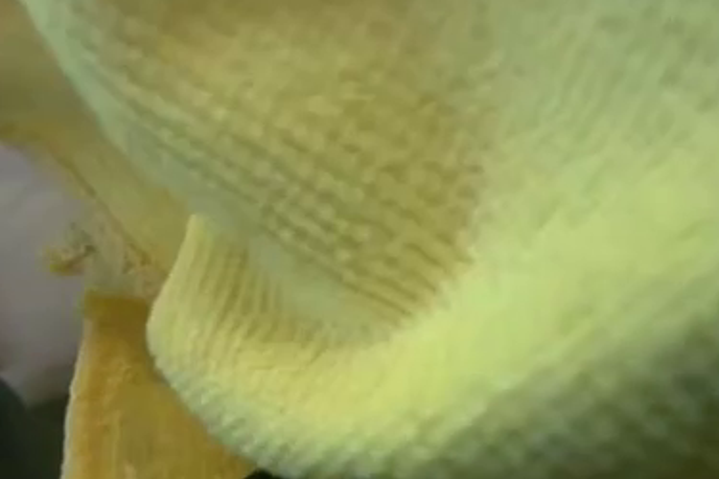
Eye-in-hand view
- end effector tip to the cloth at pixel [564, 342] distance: 6 centimeters
